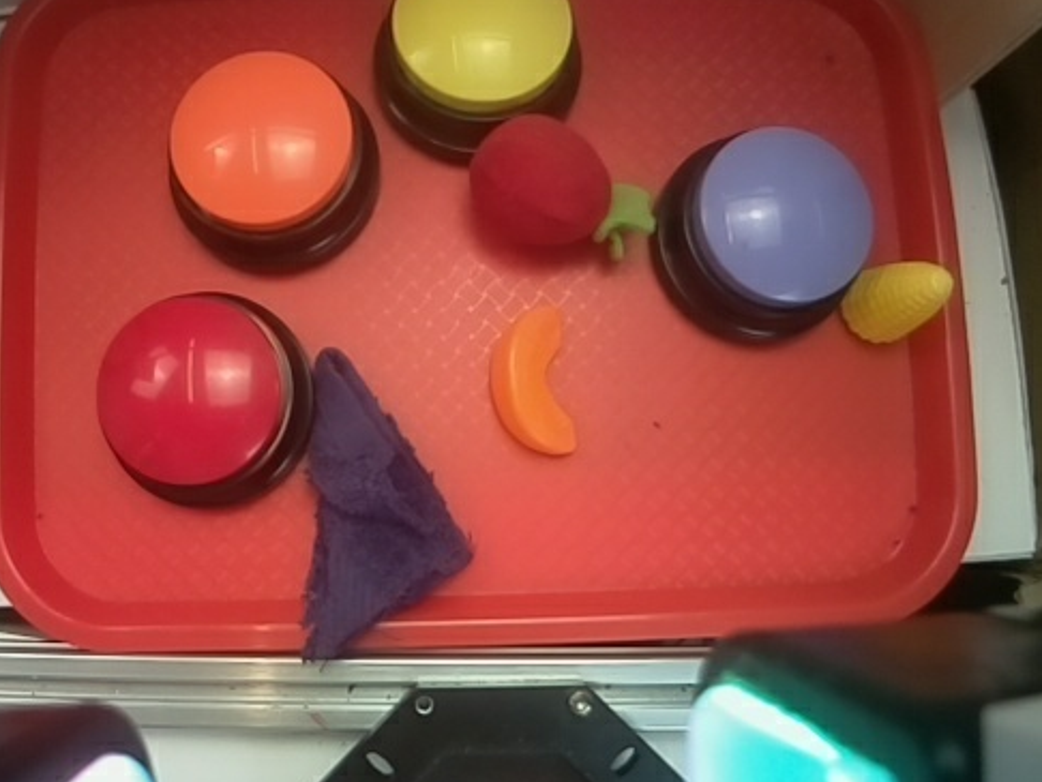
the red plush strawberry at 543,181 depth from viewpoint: 25.2 cm
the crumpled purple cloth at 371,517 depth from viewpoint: 26.7 cm
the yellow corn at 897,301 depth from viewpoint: 26.8 cm
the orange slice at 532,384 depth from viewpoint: 27.4 cm
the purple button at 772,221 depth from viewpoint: 26.0 cm
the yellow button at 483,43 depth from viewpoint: 26.0 cm
